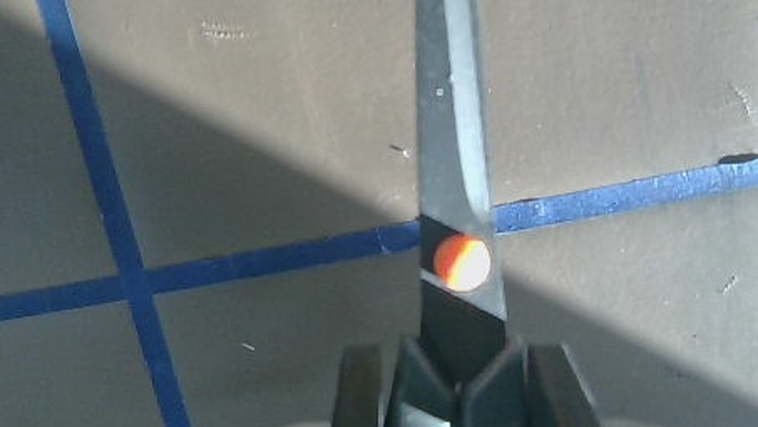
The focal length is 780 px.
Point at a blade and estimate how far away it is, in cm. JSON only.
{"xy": [460, 322], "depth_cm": 14.5}
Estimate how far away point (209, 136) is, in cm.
27.3
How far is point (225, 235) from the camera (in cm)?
28.1
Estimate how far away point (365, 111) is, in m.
0.267
